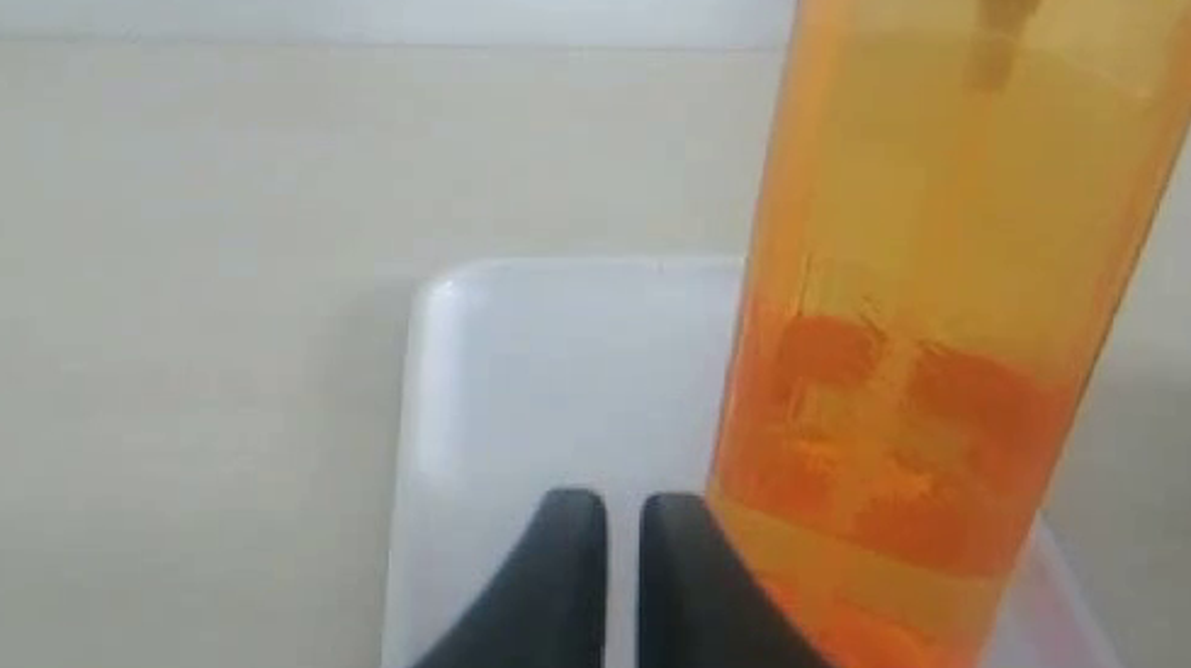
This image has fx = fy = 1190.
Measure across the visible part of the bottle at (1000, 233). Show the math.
Real size ~ 8.8 cm
Opposite edges: (772, 144), (1125, 283)
Size in pixels = sqrt((1125 - 772)**2 + (283 - 144)**2) = 379 px
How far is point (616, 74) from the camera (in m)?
0.680
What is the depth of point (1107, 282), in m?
0.268
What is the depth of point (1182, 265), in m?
0.536
